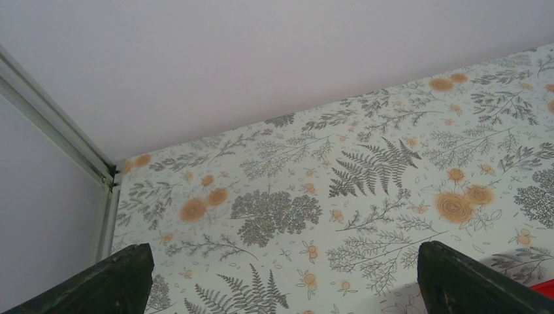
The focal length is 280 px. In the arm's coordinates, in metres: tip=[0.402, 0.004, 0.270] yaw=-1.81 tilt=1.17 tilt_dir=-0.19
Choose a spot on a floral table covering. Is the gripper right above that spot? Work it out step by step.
Floral table covering: pixel (285, 209)
Spot straight below the gripper: below the picture
Error right in the picture ~ -0.028 m
Error up in the picture ~ 0.174 m
Picture right, in the arm's axes = (cos(yaw), sin(yaw)) = (cos(-1.81), sin(-1.81)) = (-0.237, -0.972)
Picture up, in the arm's axes = (-sin(yaw), cos(yaw)) = (0.972, -0.237)
Move = error right * picture right + error up * picture up = -0.028 * (-0.237, -0.972) + 0.174 * (0.972, -0.237) = (0.176, -0.014) m
New position = tip + move = (0.402, 0.004) + (0.176, -0.014) = (0.578, -0.010) m
Length of the move = sqrt(0.176**2 + (-0.014)**2) = 0.177 m
Lined up (within 0.02 m)? 0.177 >= 0.02, so no
